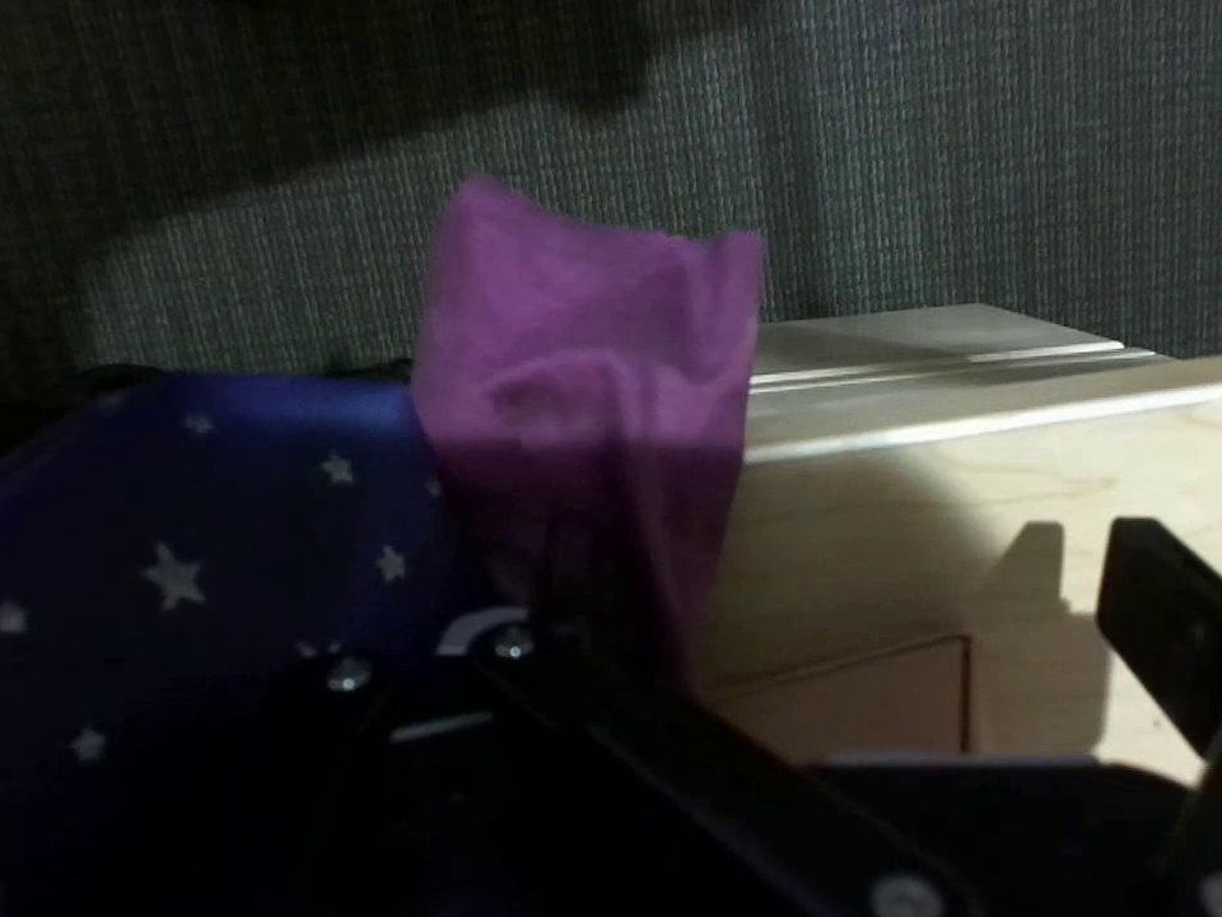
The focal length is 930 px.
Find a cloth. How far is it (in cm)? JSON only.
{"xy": [587, 339], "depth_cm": 16.6}
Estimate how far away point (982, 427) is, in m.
0.172
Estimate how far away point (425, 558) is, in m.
0.141
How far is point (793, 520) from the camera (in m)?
0.174
